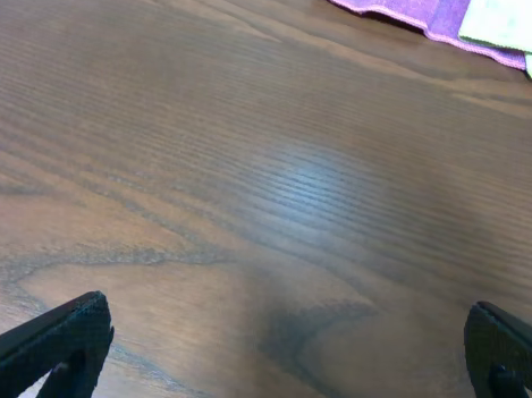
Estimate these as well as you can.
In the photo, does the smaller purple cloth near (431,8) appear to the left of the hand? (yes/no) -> No.
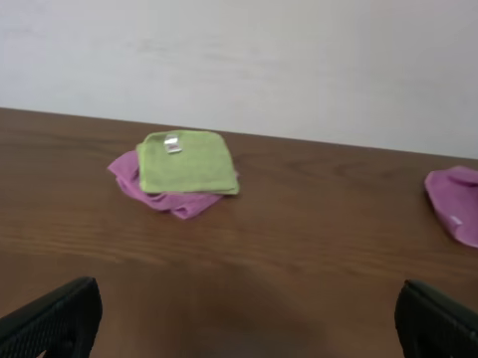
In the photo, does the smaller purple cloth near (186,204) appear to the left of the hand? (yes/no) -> Yes.
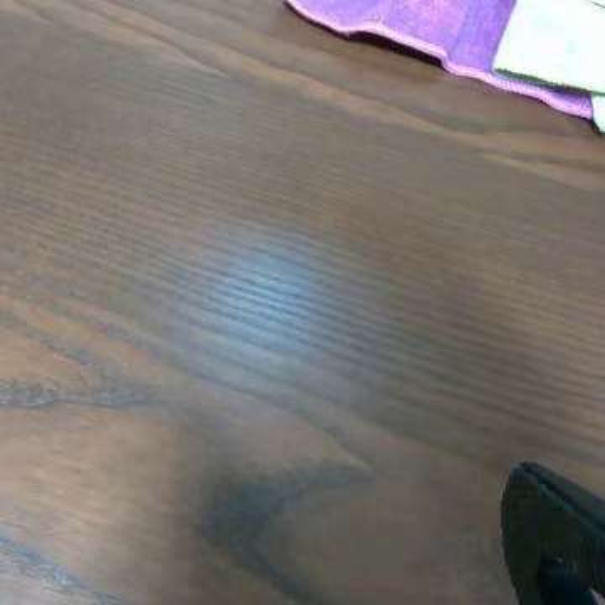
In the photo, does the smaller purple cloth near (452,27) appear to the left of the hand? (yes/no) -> No.
